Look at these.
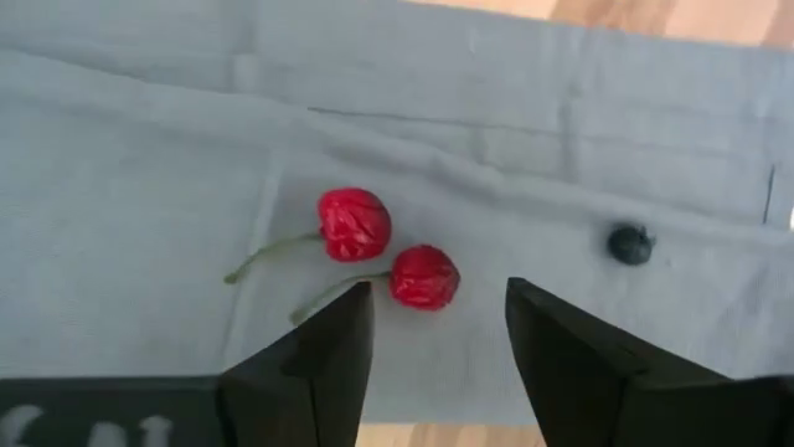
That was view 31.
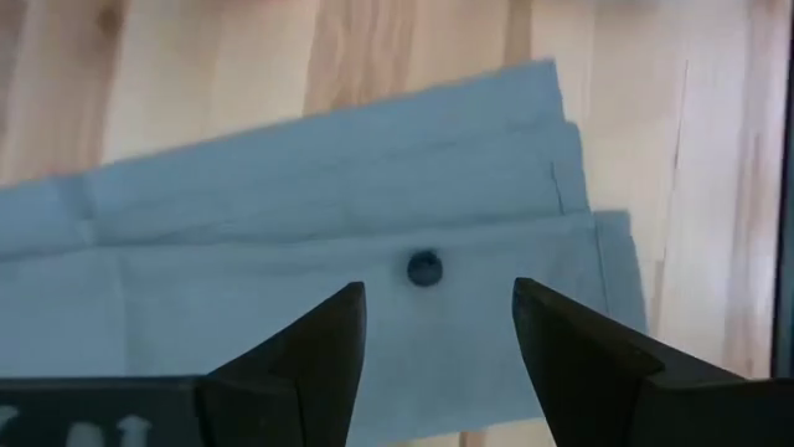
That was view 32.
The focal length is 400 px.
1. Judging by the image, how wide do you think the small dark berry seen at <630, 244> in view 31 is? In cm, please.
Around 1.6 centimetres, I'd say.
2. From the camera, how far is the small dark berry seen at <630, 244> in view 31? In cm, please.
Estimated at 14.7 centimetres.
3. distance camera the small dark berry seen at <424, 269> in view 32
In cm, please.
About 17.3 centimetres from the camera.
